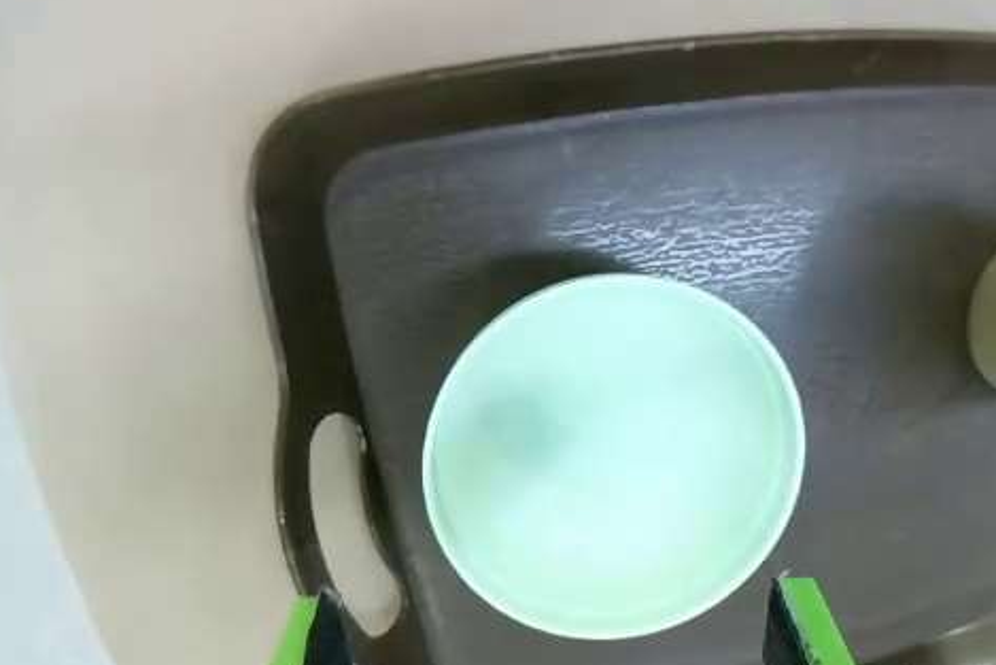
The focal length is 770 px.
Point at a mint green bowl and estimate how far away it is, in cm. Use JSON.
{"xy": [614, 447], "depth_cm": 26.3}
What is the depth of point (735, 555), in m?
0.248
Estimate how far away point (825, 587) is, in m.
0.317
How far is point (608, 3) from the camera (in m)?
0.243
